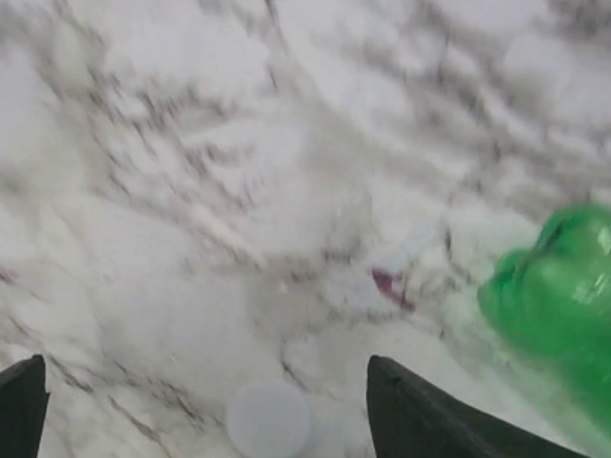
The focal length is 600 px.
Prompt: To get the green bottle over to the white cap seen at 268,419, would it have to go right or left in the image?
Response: Left

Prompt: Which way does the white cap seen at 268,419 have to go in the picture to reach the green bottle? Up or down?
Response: Up

